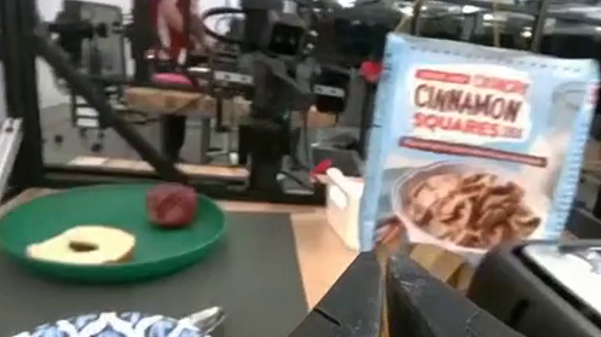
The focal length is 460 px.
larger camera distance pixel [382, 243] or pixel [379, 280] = Pixel [382, 243]
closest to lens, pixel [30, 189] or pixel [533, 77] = Pixel [533, 77]
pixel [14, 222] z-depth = 58.5 cm
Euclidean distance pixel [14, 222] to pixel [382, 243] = 43.8 cm
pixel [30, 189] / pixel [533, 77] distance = 74.4 cm
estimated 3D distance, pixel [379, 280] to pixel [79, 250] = 54.9 cm
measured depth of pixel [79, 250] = 55.8 cm
